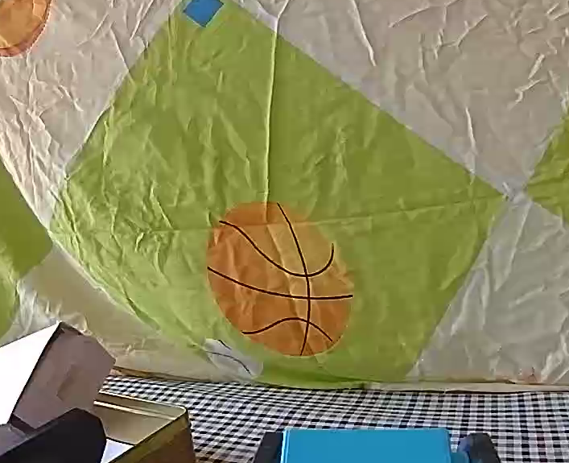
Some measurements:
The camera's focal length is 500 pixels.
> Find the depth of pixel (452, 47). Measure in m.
The depth is 0.458 m.
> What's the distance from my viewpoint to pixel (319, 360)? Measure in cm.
50.0 cm, roughly.
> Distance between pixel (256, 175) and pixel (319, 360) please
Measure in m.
About 0.202 m.
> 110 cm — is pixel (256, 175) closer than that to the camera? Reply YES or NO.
YES
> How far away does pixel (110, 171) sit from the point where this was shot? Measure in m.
About 0.552 m.
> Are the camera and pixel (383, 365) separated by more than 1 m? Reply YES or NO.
NO
